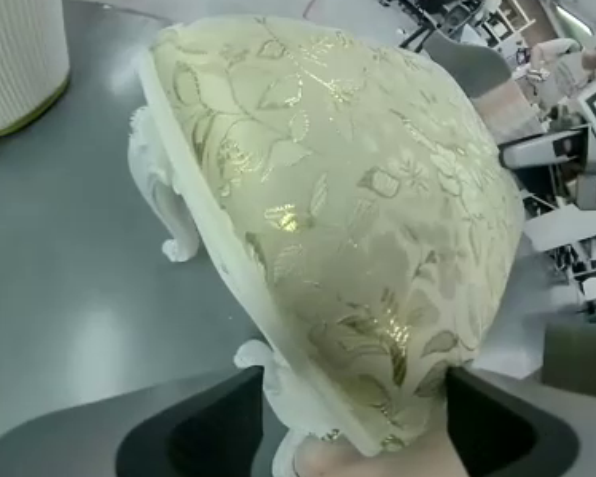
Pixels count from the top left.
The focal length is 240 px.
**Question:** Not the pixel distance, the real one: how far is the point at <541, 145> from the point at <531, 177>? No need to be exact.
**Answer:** 9 centimeters.

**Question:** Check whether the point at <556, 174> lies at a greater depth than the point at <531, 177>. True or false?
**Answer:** False.

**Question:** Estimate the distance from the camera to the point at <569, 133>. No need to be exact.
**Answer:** 15 centimeters.

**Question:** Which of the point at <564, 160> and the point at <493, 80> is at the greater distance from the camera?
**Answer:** The point at <493, 80>.

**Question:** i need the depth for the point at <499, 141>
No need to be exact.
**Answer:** 108 centimeters.

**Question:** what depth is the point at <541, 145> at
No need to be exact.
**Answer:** 18 centimeters.

